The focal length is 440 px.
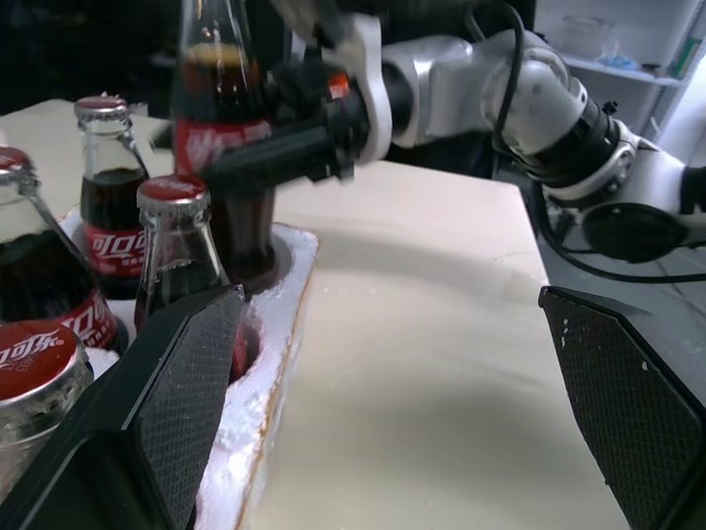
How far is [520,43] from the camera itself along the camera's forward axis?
0.251 meters

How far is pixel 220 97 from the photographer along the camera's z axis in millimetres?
214

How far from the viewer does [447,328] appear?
39.4 centimetres

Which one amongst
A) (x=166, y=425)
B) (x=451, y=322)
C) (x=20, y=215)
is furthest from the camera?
(x=451, y=322)

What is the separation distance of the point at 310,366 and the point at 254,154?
0.581ft

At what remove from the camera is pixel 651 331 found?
0.235 feet

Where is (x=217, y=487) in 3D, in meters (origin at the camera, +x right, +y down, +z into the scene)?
(-0.052, 0.086, 0.167)

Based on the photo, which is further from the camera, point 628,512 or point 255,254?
point 255,254

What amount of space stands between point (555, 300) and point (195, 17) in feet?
0.664

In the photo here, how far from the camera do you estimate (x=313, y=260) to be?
287mm

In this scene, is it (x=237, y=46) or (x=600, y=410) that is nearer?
(x=600, y=410)

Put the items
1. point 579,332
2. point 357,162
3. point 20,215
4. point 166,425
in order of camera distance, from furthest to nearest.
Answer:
point 357,162, point 20,215, point 579,332, point 166,425

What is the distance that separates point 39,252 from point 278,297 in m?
0.118

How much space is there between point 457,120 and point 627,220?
144 millimetres

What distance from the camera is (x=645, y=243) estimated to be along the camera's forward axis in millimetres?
312

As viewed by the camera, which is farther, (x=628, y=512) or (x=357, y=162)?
(x=357, y=162)

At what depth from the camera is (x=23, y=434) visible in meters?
0.108

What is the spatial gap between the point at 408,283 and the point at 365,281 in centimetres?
4.5

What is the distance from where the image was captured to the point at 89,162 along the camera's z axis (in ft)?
0.821

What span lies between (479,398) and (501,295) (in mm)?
148

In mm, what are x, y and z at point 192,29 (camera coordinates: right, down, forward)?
(-76, -113, 205)

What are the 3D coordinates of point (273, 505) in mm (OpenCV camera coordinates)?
(-46, 137, 249)

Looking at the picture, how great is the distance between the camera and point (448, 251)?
50.9 cm
